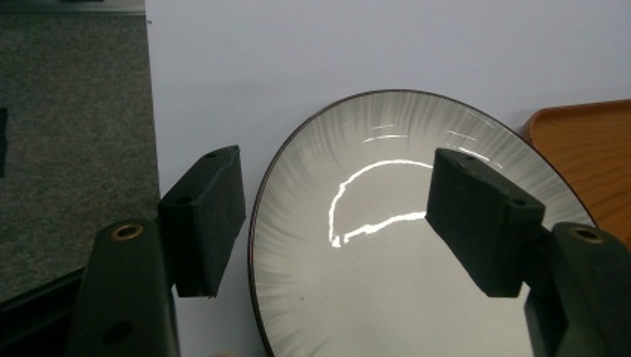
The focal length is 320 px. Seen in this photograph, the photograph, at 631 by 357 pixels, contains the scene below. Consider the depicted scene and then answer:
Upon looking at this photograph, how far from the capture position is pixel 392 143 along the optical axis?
0.626 ft

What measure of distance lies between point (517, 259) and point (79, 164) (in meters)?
1.004

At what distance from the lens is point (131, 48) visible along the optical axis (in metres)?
1.015

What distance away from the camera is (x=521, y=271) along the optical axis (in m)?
0.079

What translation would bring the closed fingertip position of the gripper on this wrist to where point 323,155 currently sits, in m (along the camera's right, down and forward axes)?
(0.000, -0.008, 0.064)

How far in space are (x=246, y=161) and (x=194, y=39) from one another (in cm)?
9.4

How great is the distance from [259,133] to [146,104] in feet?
2.938

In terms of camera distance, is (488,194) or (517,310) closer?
(488,194)

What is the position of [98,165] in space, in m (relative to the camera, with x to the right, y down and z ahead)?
(-0.566, -0.034, 0.838)

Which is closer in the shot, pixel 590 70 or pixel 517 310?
pixel 517 310

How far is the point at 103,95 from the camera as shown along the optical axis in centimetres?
92.5

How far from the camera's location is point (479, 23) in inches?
11.24

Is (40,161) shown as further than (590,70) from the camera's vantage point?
Yes

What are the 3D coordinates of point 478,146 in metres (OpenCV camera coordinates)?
(0.098, -0.019, 0.194)

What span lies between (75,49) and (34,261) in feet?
2.091

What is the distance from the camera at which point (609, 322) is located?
50 millimetres

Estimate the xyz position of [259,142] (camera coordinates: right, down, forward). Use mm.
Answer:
(-32, -21, 188)

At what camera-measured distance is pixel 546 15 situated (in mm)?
321

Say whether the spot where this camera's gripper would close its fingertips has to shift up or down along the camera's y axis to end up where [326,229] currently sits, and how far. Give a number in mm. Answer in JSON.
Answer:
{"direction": "down", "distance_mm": 30}

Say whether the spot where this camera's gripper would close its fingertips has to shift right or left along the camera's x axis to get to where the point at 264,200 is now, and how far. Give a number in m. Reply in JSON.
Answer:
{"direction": "left", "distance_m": 0.027}

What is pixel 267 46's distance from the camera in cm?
21.8

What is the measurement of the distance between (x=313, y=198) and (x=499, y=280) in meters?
0.098

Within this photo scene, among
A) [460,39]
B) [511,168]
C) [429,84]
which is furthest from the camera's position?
[460,39]

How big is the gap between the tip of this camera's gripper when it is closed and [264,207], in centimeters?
4.5

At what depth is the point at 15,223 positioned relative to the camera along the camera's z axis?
75.1 cm

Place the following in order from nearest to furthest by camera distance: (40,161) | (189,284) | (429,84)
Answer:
(189,284) → (429,84) → (40,161)

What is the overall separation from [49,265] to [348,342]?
0.860 metres
